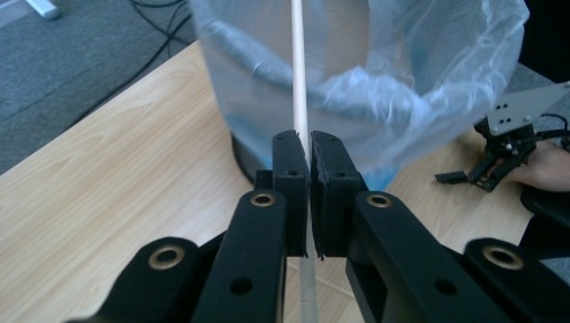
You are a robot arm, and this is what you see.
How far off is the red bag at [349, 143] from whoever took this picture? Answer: Not in frame.
Let me know the depth of the spot at [217, 295]. Answer: 4.9 centimetres.
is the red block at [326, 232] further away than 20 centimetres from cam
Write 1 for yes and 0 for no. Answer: Not in frame.
